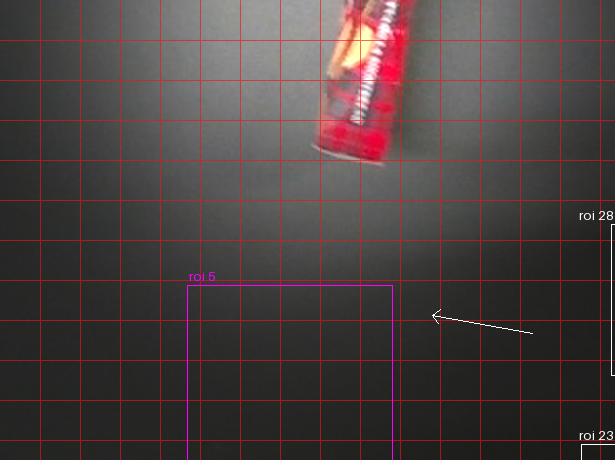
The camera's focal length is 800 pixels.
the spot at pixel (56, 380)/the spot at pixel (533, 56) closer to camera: the spot at pixel (533, 56)
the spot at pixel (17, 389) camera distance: 632 mm
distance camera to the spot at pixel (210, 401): 621 mm
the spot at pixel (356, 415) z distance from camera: 614 mm
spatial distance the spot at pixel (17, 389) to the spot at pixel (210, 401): 146 mm
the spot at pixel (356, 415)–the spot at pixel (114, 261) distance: 214 mm
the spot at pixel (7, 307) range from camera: 611 mm
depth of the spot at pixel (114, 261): 593 mm
